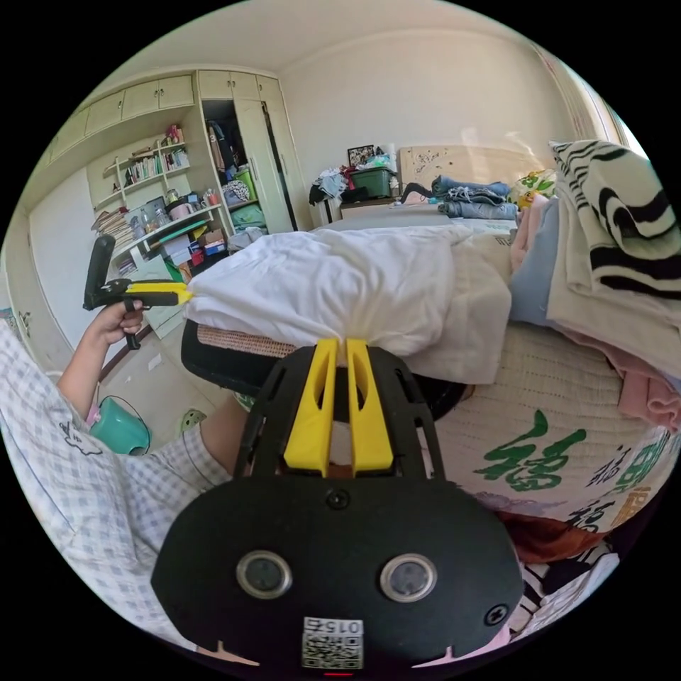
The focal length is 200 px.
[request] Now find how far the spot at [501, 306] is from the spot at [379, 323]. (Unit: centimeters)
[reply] 8.7 cm
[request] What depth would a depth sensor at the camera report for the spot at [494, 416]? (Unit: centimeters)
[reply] 11.6 cm
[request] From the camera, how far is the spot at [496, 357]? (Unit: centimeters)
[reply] 10.6 cm
